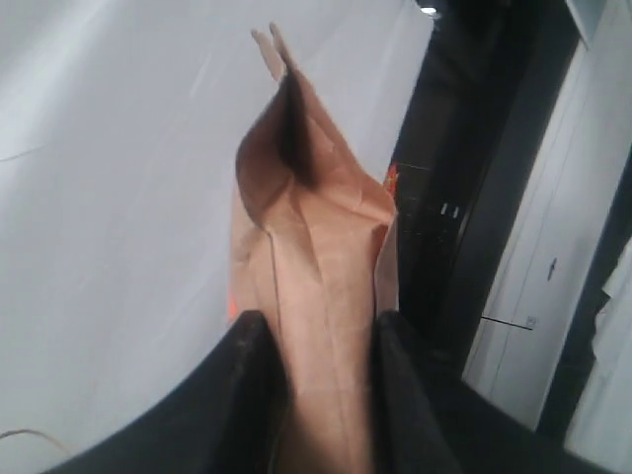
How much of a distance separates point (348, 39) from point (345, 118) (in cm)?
13.0

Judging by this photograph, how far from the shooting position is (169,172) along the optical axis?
25.01 inches

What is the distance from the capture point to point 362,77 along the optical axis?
2.843 ft

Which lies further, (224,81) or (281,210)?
(224,81)

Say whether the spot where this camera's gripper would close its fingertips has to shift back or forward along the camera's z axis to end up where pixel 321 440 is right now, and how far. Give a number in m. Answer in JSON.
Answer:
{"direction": "back", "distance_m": 0.027}

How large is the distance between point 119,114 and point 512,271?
2.180 metres

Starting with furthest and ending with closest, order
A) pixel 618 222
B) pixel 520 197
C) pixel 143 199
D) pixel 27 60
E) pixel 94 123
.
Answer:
pixel 618 222, pixel 520 197, pixel 143 199, pixel 94 123, pixel 27 60

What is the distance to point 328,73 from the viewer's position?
2.634ft

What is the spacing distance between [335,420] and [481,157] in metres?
2.499

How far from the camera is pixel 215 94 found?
663 millimetres

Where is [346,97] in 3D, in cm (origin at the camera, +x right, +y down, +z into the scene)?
(5.4, -20.4, 84.1)

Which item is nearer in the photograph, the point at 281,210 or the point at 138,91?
the point at 281,210

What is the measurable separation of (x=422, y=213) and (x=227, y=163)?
1919 mm

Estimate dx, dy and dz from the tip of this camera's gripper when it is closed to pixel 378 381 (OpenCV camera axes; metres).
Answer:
(0.012, 0.004, -0.015)

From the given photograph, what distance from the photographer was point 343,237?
9.7cm

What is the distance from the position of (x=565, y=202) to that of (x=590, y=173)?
15.23 inches

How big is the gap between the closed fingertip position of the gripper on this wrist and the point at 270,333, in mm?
17

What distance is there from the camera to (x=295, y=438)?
94 mm

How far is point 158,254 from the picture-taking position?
2.123 feet

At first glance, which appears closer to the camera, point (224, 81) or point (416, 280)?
point (224, 81)

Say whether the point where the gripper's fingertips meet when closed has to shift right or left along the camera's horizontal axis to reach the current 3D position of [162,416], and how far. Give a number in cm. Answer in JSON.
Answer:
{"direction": "left", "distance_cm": 2.5}

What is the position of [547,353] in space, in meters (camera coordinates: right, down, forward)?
(1.414, 0.839, 2.981)

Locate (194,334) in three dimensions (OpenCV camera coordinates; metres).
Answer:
(-0.177, 0.174, 0.713)

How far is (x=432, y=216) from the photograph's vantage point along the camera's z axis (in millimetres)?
2462

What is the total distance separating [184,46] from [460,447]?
63.4 centimetres

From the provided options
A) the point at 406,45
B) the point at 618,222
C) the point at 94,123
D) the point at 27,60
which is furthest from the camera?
the point at 618,222

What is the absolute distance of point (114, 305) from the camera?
618mm
